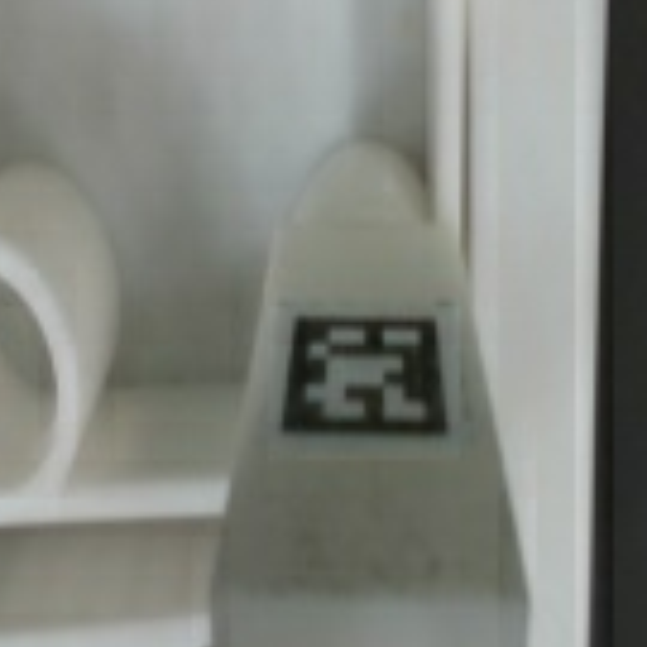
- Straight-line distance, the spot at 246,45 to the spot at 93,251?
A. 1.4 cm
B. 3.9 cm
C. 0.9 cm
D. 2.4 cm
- B
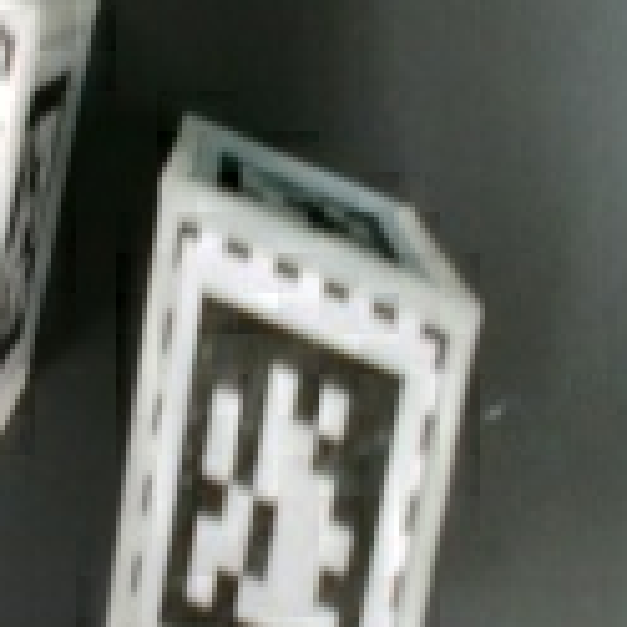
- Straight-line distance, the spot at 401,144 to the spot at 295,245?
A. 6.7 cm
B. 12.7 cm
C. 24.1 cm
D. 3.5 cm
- D
